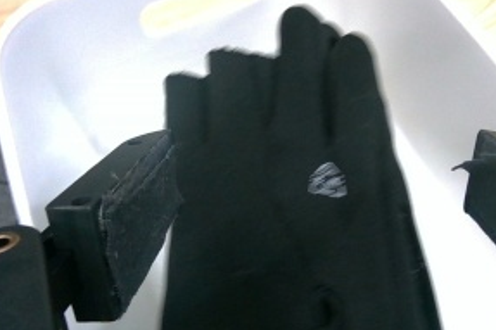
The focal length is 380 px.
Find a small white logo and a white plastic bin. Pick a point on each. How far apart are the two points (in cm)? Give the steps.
Small white logo: pixel (327, 178), depth ≈ 19.7 cm
White plastic bin: pixel (78, 66), depth ≈ 20.3 cm
Offset in the image plane ≈ 14.8 cm
Depth offset = 20.3 − 19.7 = 0.6 cm
Distance = √(offset in the image plane² + depth offset²) = √(14.8² + 0.6²) = 14.8 cm
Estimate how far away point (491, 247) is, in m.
0.23
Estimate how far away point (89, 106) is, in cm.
22.3
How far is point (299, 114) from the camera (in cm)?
21.4
